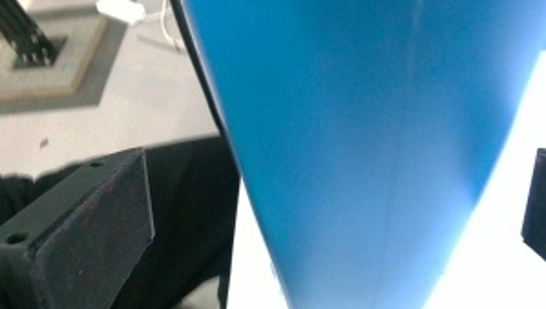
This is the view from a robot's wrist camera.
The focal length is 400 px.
Input: What's the depth to the spot at pixel (37, 90), in cm?
Output: around 149.6cm
Input: What's the depth to the spot at pixel (252, 304), in cm?
Output: around 26.1cm
Input: What's the depth to the spot at pixel (66, 63), in cm?
Output: around 156.3cm
Input: What's the depth to the spot at pixel (81, 68), in cm?
Output: around 152.8cm
Input: What's the depth to the spot at pixel (216, 154), in cm?
Output: around 47.4cm
